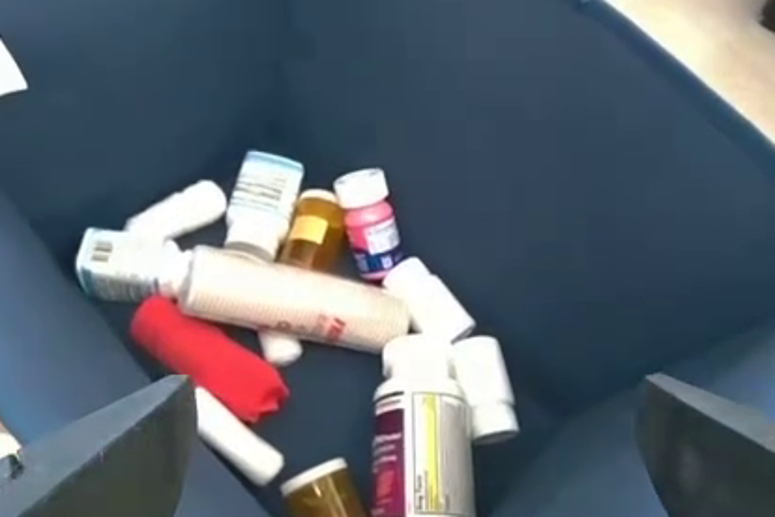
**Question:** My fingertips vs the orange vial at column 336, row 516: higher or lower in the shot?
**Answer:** higher

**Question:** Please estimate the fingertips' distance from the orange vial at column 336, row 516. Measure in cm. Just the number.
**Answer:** 29.8

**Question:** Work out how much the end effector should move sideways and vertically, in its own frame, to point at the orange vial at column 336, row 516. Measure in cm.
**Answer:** left: 3.5, then down: 20.2

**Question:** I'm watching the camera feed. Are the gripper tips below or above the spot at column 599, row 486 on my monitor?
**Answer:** above

